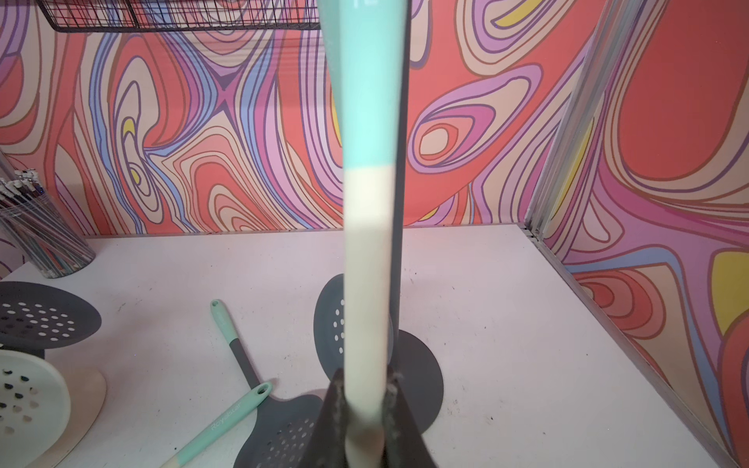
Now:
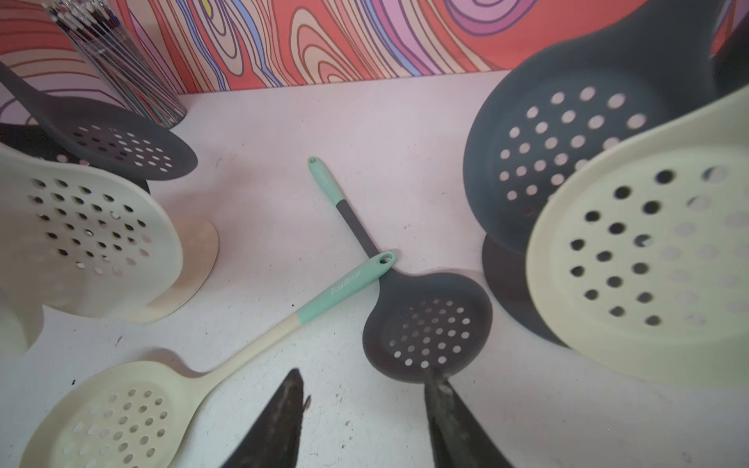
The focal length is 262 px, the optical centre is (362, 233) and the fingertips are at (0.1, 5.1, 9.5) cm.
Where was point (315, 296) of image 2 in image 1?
[196, 434]
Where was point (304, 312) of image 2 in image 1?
[184, 453]
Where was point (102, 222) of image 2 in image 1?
out of view
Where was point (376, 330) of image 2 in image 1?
[247, 457]
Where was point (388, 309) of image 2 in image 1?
[261, 435]
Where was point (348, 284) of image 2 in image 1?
[228, 418]
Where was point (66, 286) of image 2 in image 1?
out of view
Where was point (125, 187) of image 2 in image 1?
[26, 360]
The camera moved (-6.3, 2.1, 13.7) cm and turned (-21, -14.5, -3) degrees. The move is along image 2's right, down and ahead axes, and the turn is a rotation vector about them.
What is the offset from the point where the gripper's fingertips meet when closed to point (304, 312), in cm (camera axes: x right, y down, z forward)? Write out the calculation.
In image 1: (184, 453)
Lens distortion: small, but non-square pixels can throw off triangulation
Depth ≈ 26.3 cm
Right of the camera ≈ -5.7 cm
Down from the camera ≈ 7.4 cm
From the fingertips = (right, down, depth) − fingertips = (-5.7, 7.4, 26.3) − (0.1, 5.1, 9.5) = (-5.8, 2.3, 16.8) cm
Is that point where the fingertips would close? no
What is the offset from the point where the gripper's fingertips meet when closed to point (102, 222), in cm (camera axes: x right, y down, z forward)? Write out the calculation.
In image 1: out of view, so can't triangulate
Depth ≈ 20.5 cm
Right of the camera = (x − centre x) × depth ÷ focal length = (102 − 362) × 20.5 ÷ 262 = -20.3 cm
Down from the camera = (y − centre y) × depth ÷ focal length = (222 − 233) × 20.5 ÷ 262 = -0.9 cm
From the fingertips = (right, down, depth) − fingertips = (-20.3, -0.9, 20.5) − (0.1, 5.1, 9.5) = (-20.4, -6.0, 11.0) cm
Is that point where the fingertips would close? no
